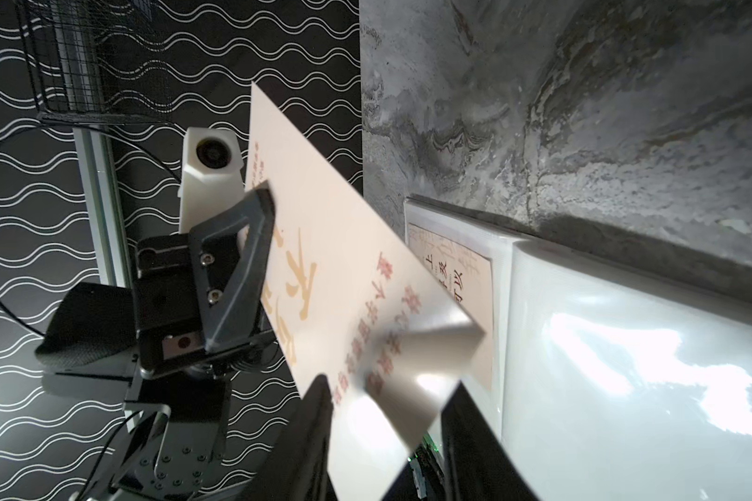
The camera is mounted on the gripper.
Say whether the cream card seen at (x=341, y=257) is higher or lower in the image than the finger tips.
Higher.
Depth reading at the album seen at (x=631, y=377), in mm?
127 millimeters.
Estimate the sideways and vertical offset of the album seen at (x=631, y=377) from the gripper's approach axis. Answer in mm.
Right by 99 millimeters / down by 24 millimeters.
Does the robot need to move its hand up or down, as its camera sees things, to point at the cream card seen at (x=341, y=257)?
Up.
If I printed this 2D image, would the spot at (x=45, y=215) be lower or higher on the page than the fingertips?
Higher.
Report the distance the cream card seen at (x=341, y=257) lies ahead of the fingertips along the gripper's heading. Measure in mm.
22 millimeters.
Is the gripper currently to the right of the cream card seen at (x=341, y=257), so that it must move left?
Yes.
